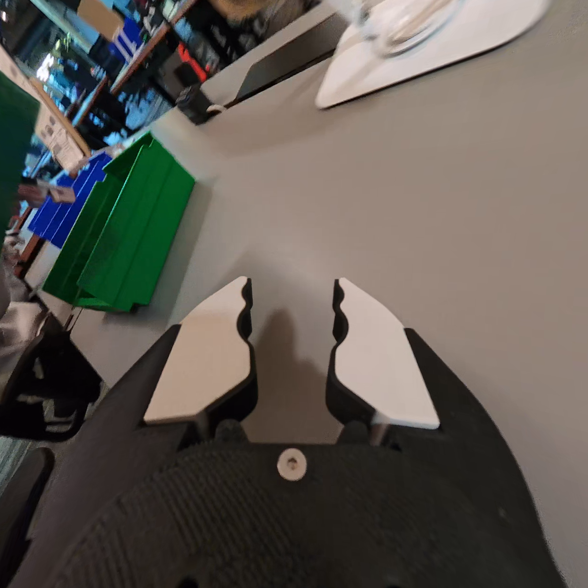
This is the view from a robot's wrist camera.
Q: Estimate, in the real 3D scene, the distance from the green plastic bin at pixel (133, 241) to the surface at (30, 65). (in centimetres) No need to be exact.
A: 644
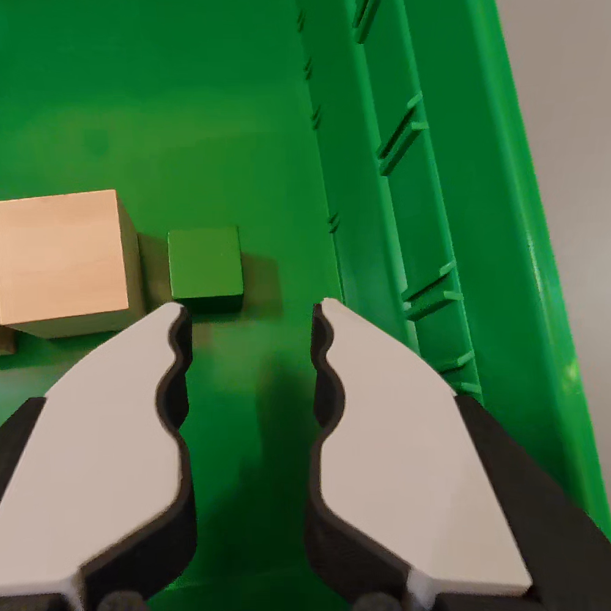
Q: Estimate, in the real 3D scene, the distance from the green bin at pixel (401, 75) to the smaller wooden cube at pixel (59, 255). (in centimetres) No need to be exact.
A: 11
